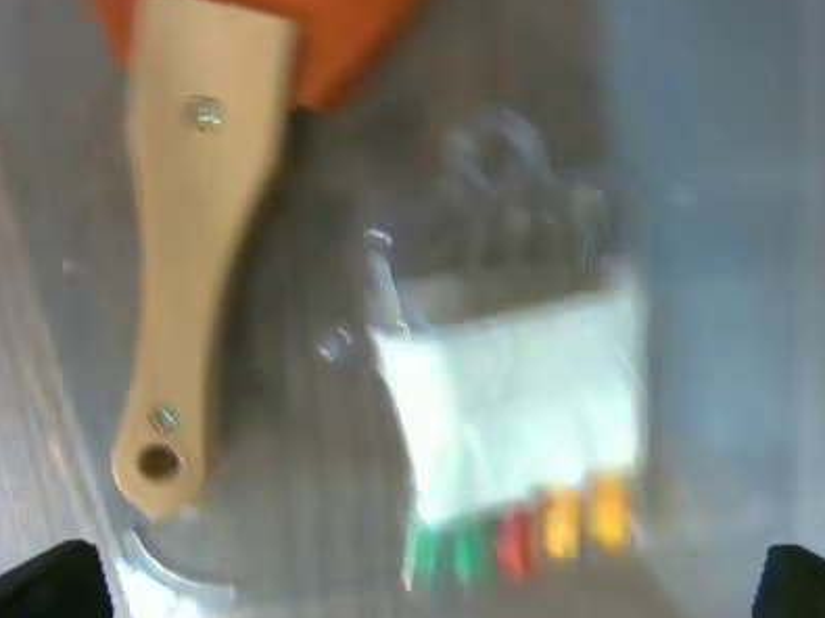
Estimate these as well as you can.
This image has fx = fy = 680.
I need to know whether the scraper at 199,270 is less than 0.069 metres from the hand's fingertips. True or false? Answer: false
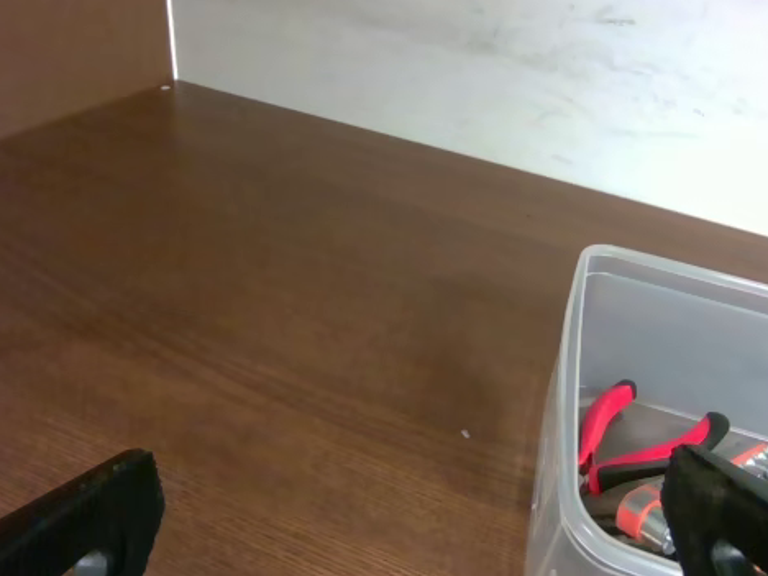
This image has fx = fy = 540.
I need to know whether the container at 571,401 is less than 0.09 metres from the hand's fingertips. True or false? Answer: false
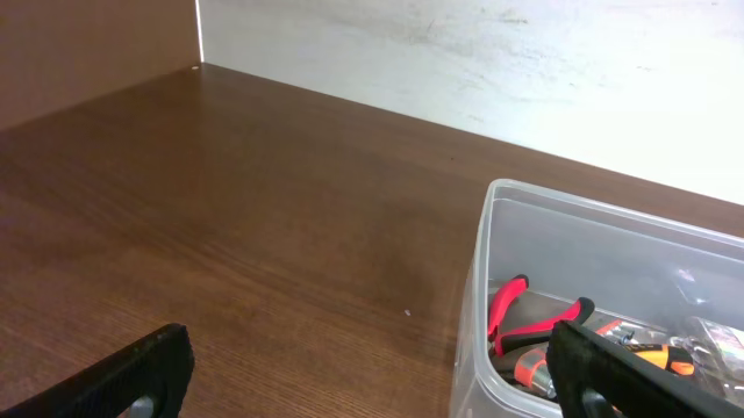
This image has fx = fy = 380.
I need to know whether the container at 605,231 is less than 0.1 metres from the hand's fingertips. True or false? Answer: false
